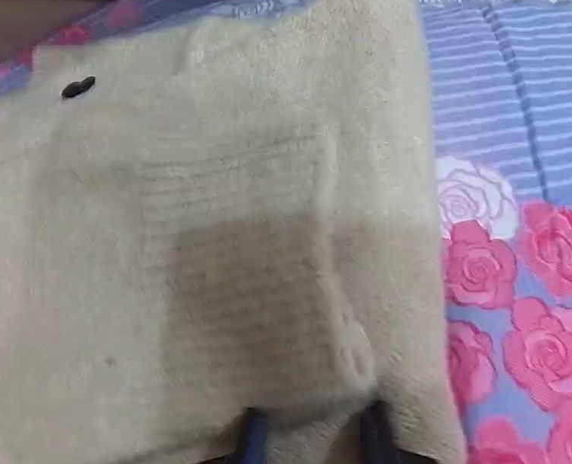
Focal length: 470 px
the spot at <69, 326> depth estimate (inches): 5.6
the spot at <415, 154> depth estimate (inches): 5.2
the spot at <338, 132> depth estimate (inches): 5.3
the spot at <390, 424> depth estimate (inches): 3.9
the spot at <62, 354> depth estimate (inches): 5.4
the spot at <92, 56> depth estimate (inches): 9.3
